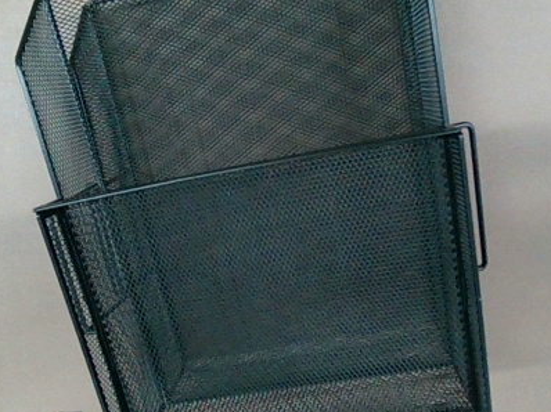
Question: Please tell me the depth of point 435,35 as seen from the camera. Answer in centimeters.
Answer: 30 centimeters

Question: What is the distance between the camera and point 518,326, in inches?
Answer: 18 inches

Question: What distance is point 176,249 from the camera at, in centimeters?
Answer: 47 centimeters

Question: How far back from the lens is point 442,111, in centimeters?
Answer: 31 centimeters

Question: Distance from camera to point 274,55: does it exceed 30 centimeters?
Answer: yep

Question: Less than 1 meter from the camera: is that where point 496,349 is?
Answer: yep

